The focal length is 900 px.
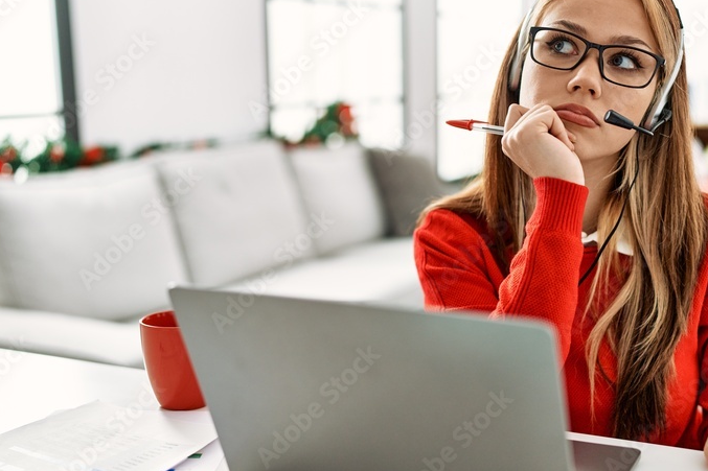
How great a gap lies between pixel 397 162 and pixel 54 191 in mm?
1784

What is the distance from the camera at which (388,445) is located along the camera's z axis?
760mm

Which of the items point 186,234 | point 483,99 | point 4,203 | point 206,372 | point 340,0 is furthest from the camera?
point 483,99

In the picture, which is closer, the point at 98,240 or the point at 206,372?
the point at 206,372

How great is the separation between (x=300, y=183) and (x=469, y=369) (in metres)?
2.92

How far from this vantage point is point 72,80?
2995 millimetres

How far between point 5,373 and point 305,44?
3202 millimetres

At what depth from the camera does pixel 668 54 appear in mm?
1247

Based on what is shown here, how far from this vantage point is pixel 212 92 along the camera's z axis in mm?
3607

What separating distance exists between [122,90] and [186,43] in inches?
15.3

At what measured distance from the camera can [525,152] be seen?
1.17 metres

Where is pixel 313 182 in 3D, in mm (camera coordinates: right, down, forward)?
(-161, -211, 3592)

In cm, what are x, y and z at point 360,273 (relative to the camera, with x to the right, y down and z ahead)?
(2, 13, 321)

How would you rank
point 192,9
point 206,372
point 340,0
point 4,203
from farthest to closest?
1. point 340,0
2. point 192,9
3. point 4,203
4. point 206,372

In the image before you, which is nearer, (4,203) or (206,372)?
(206,372)

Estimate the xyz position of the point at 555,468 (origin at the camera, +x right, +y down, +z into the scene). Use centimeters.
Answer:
(16, 18, 69)

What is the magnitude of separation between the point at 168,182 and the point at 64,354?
3.33ft

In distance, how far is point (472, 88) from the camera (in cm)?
588

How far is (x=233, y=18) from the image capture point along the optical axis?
3713 mm

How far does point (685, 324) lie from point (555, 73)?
383 millimetres

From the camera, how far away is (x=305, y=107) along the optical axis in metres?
4.28

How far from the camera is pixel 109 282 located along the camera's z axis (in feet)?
8.33

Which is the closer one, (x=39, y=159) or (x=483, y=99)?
(x=39, y=159)
